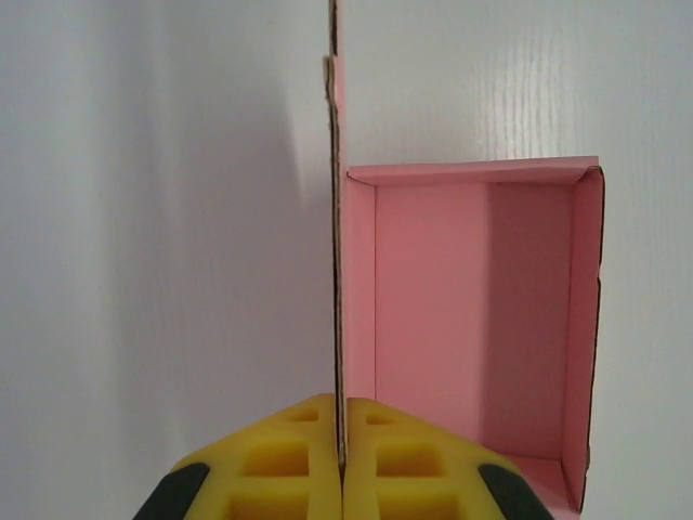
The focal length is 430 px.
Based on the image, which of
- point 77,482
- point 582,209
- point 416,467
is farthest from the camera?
point 77,482

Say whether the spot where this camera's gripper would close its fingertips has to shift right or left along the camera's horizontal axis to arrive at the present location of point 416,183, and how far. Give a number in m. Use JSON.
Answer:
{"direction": "right", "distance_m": 0.036}

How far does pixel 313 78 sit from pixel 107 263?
6.07 inches

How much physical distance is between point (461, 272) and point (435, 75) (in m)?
0.109

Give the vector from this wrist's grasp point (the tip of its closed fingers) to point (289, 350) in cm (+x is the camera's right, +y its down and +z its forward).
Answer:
(-3.2, 1.7, 15.0)

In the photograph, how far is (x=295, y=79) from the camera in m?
0.235

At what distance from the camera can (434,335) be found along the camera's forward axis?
23.0 cm

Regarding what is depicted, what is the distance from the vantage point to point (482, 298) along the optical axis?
0.226 m

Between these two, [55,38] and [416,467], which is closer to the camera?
[416,467]

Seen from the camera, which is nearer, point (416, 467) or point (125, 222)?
point (416, 467)

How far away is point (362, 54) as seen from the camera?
0.234m

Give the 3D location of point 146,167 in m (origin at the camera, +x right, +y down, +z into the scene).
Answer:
(-0.108, -0.051, 0.233)

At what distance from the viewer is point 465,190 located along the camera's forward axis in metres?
0.222

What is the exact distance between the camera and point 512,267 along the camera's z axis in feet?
0.731

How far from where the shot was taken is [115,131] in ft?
0.760

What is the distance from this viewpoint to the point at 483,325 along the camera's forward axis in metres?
0.226

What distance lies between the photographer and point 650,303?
24.6 cm

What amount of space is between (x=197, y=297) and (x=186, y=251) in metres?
0.026

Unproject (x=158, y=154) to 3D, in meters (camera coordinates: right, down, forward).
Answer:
(-0.102, -0.058, 0.233)

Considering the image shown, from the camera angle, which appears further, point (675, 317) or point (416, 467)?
point (675, 317)

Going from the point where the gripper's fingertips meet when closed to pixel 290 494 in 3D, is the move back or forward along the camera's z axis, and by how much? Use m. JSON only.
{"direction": "back", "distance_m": 0.035}

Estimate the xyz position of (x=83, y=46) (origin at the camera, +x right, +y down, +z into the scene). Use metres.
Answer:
(-0.140, -0.116, 0.228)

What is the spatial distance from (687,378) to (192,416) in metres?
0.292

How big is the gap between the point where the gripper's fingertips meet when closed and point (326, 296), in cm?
15.0

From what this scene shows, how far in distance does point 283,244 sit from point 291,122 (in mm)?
68

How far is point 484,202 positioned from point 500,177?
0.052 ft

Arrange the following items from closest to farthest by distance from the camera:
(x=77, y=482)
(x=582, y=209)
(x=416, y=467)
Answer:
(x=416, y=467), (x=582, y=209), (x=77, y=482)
